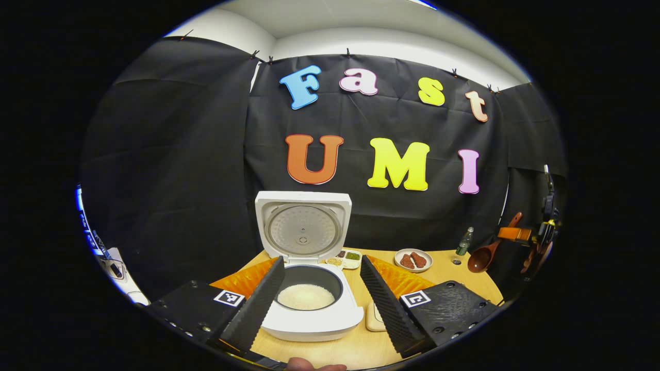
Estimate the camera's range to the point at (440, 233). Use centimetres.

78.9

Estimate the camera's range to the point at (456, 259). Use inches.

22.4

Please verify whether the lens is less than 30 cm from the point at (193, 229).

No.

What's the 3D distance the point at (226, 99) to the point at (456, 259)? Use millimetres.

1555

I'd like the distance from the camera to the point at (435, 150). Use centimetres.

74.2

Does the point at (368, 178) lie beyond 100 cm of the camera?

No.

